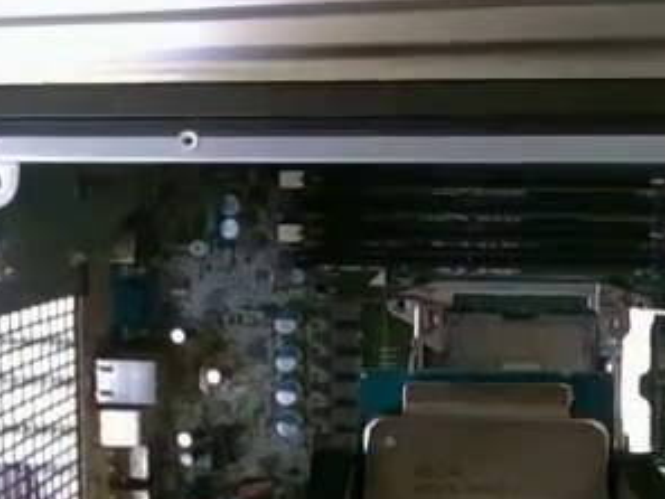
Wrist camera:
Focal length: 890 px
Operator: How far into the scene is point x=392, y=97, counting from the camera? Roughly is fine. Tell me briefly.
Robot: Looks like 198 millimetres.
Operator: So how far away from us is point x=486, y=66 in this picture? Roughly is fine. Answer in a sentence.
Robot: I'd estimate 360 millimetres.
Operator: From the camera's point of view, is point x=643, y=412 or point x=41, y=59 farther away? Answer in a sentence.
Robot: Point x=41, y=59 is further.
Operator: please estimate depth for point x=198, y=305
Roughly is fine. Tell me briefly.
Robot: 368 millimetres or so.
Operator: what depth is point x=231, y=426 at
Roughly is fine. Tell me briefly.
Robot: 369 millimetres or so.
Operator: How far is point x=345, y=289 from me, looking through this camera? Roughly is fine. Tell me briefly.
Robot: Depth: 357 millimetres.
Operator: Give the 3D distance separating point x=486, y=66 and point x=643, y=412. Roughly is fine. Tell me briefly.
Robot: Somewhere around 152 millimetres.
